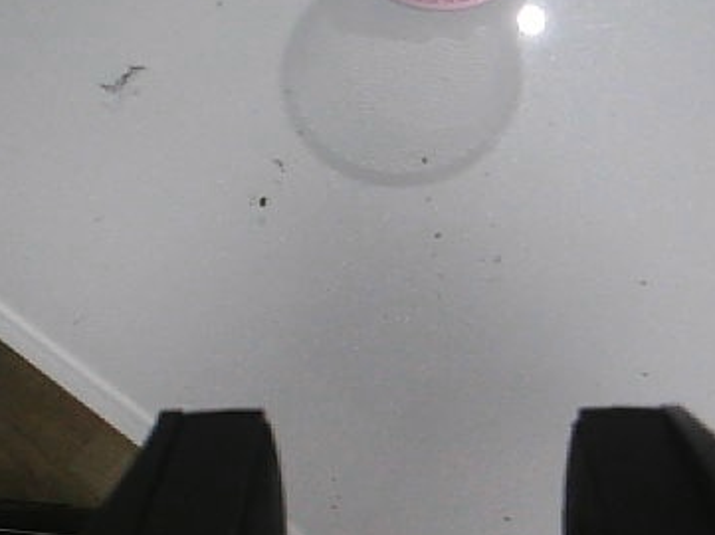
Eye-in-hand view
Question: the depth at the point at 502,201? Report lengths in millimeters.
Answer: 358mm

Question: Guess how far the point at 688,302 is from the lens. Report lengths in millimeters.
Answer: 343mm

Question: Measure the point at 103,64 to the point at 502,201, straight line. Report lengths in millimeters.
Answer: 164mm

Question: Can you tell if the point at 712,286 is more than 200mm away from the camera?
Answer: yes

